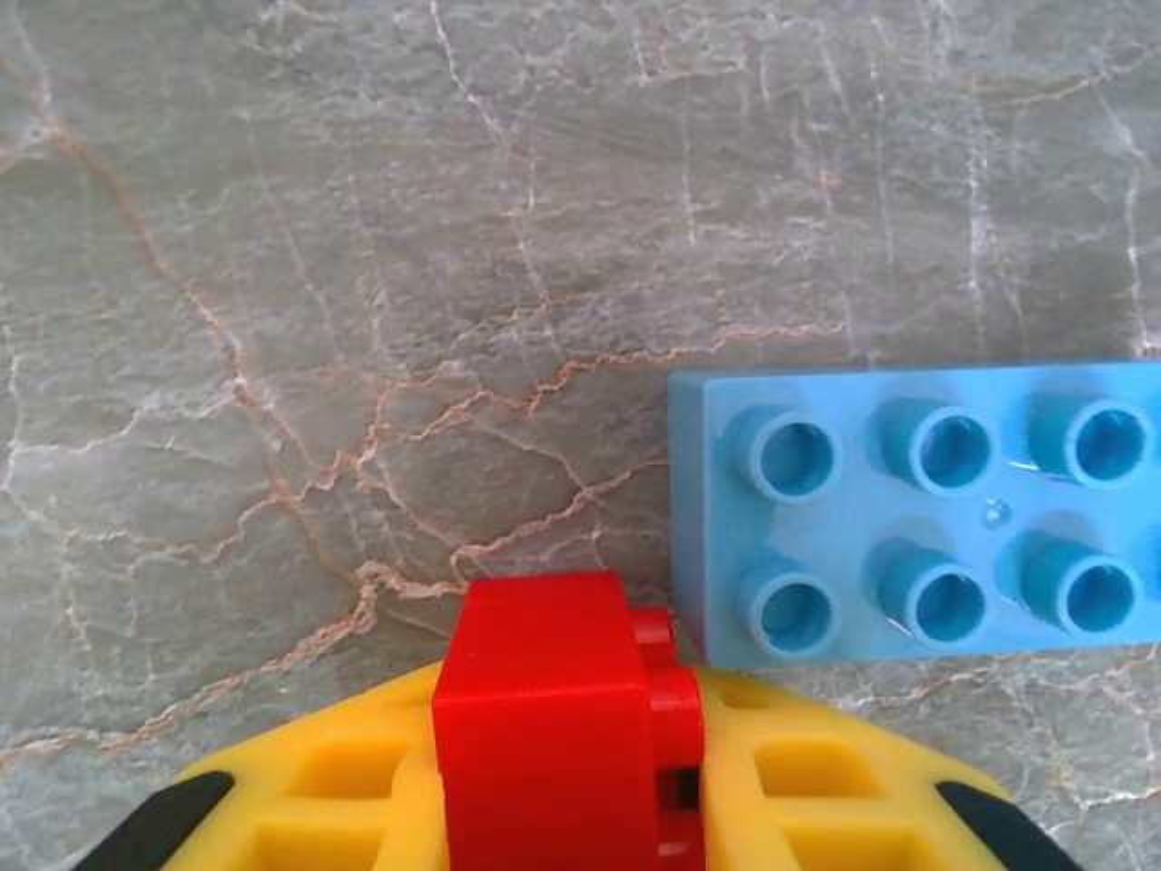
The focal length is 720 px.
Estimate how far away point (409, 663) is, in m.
0.094
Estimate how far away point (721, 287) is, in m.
0.090
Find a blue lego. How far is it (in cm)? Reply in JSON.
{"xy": [917, 519], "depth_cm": 7.5}
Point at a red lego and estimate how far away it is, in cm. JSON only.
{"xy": [545, 699], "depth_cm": 6.4}
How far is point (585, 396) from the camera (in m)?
0.091
